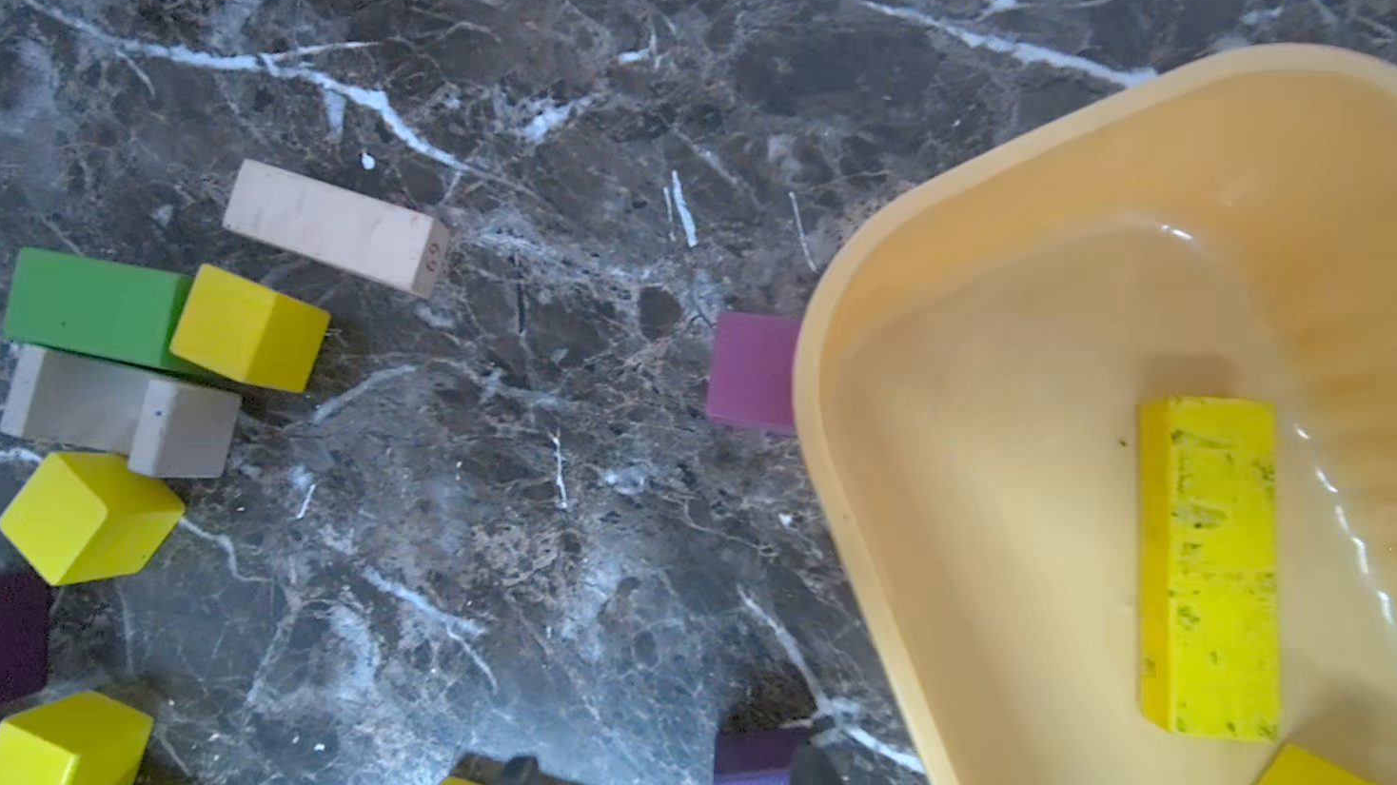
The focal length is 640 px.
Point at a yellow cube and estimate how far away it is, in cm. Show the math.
Location: (245, 334)
Opposite edges: (232, 378), (268, 288)
Apparent size = sqrt((268 - 232)^2 + (378 - 288)^2) = 97 px
Physical size: about 2.9 cm
Distance from the camera = focal length * physical size / apparent size = 640 * 2.9 / 97 = 19.1 cm
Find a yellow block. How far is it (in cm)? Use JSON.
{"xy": [1204, 441], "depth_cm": 18.6}
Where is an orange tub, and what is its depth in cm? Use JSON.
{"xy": [1268, 230], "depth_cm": 18.4}
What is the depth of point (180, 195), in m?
0.245
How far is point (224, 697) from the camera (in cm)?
22.9
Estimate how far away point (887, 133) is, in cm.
22.0
